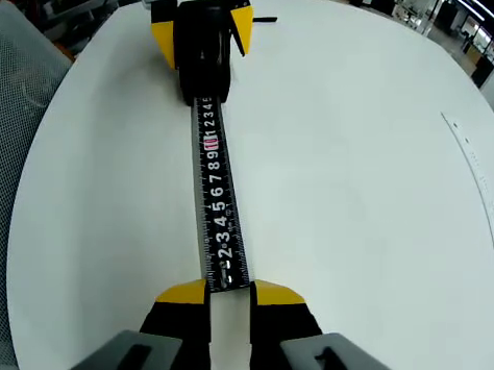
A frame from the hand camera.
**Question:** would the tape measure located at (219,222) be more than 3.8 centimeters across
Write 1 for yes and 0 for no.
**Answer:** 0

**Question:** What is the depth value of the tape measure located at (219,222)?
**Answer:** 13.3 centimeters.

